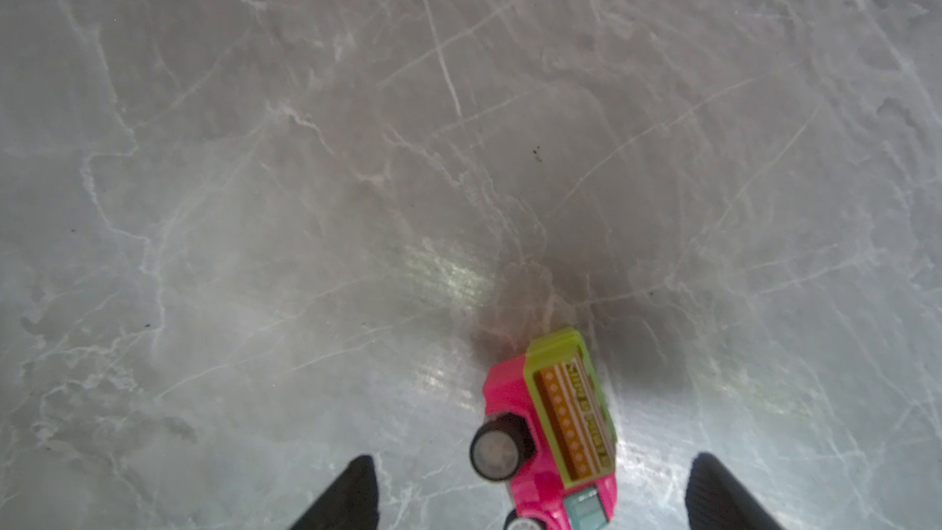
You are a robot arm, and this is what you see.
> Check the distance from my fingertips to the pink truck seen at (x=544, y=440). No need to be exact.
0.01 m
